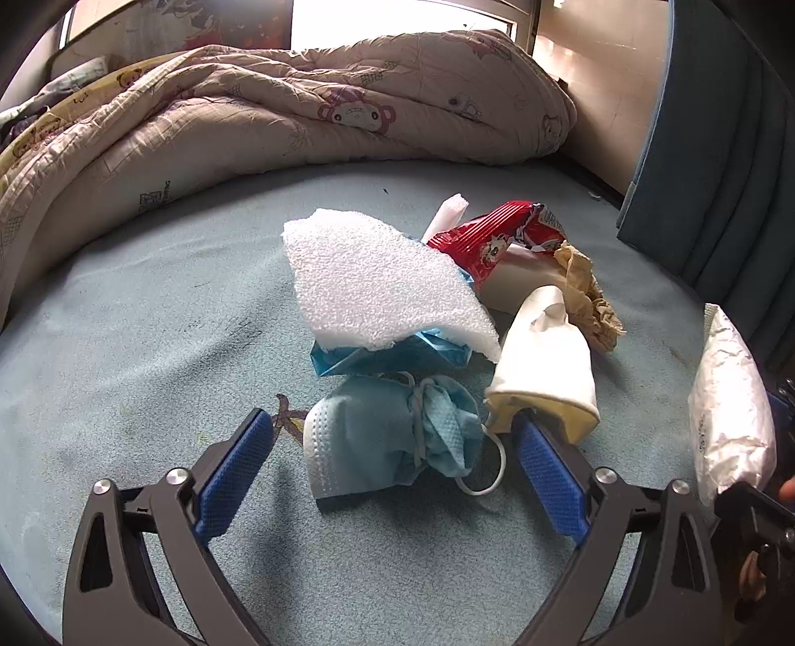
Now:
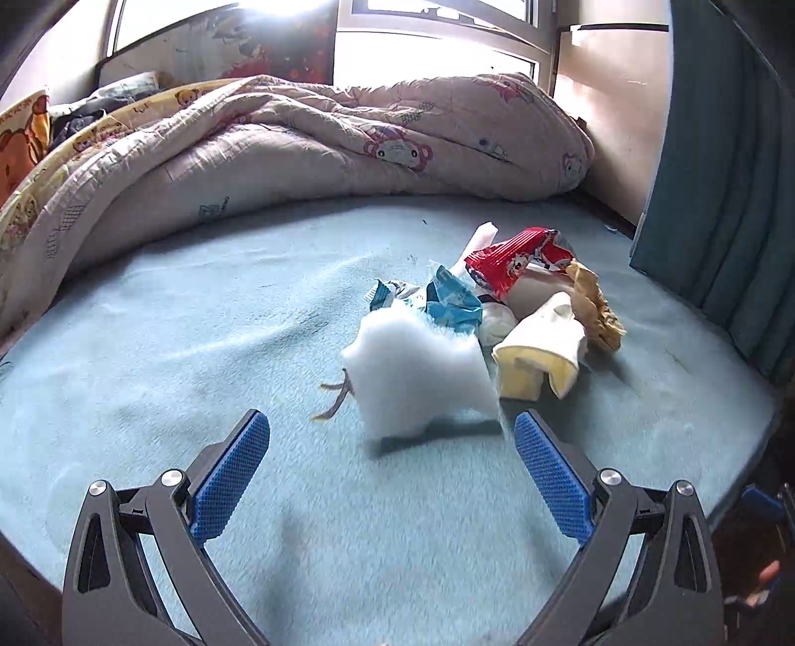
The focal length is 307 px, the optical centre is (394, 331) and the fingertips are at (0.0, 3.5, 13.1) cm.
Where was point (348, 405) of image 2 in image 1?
[282, 445]
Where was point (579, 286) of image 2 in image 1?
[572, 277]
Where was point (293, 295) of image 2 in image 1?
[226, 296]
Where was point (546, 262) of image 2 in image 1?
[529, 243]
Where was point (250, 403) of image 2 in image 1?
[179, 443]
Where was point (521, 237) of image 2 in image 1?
[499, 214]
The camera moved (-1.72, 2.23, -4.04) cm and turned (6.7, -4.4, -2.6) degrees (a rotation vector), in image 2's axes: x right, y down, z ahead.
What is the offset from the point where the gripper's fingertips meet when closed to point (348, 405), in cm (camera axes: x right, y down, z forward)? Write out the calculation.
Match in image 1: (282, 445)
Lens distortion: too large to triangulate
Estimated depth ~ 15.7 cm
Right of the camera = (x - centre x) * depth / focal length = (348 - 394) * 15.7 / 307 = -2.4 cm
Down from the camera = (y - centre y) * depth / focal length = (405 - 331) * 15.7 / 307 = 3.8 cm
Offset = (right, down, depth) - fingertips = (-2.4, 3.8, 15.7) - (0.0, 3.5, 13.1) = (-2.4, 0.3, 2.6) cm
Would closing now pinch that exact spot? no
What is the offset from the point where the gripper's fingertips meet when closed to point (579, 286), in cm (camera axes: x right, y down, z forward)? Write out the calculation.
Match in image 1: (572, 277)
Lens distortion: significant, but it mostly cancels in the depth
Corrected for the turn = (572, 277) rotated by (-6.7, 4.4, 2.6) degrees = (604, 321)
Shift in y = 321 - 286 = 35 px
Pixels from centre = 321 - 331 = -10 px
Depth = (focal length * move down - pixels from centre * move ahead) / shift = (307 * 2.23 - (-10) * (-4.04)) / 35 = (684.61 - 40.4) / 35 = 644.21 / 35 = 18.4 cm
Right of the camera ~ 12.9 cm
Down from the camera ~ -3.1 cm
Offset = (right, down, depth) - fingertips = (12.9, -3.1, 18.4) - (0.0, 3.5, 13.1) = (12.9, -6.6, 5.3) cm
Would closing now pinch that exact spot? no
